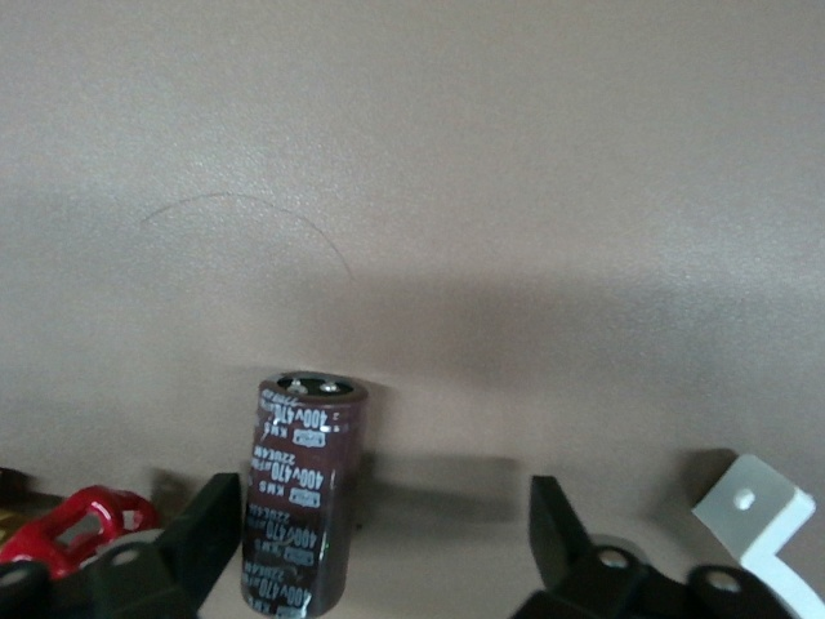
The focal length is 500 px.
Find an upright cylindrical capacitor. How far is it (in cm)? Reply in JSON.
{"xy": [300, 491], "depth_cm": 12.8}
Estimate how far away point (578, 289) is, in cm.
14.9
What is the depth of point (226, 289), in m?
0.150
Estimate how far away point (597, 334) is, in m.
0.150
